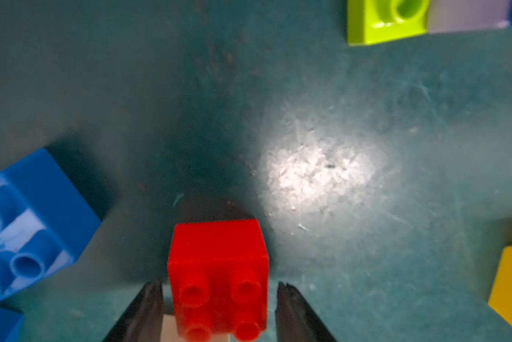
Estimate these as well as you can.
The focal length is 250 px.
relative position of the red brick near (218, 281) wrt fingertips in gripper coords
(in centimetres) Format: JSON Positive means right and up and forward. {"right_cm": -0.1, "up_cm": 2.2, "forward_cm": -1.0}
